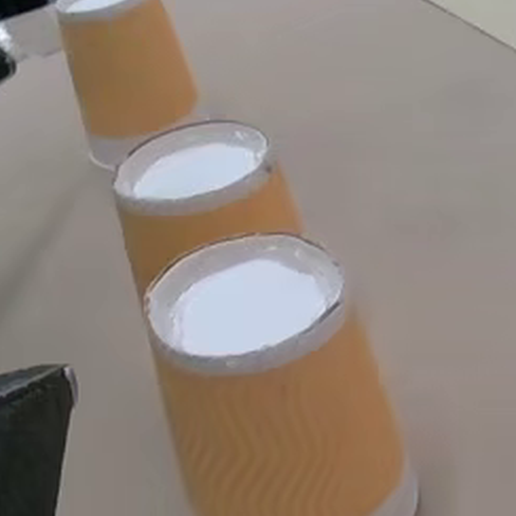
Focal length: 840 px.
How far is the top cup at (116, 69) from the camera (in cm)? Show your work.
Real span ≈ 5.9 cm
Edges: (72, 81), (183, 53)
Span in pixels = sqrt((183 - 72)^2 + (81 - 53)^2) = 114 px
Distance = focal length * real span / span in pixels = 840 * 5.9 / 114 = 43.5 cm
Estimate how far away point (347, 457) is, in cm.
21.6
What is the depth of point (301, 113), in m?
0.47
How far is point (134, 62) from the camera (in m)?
0.42
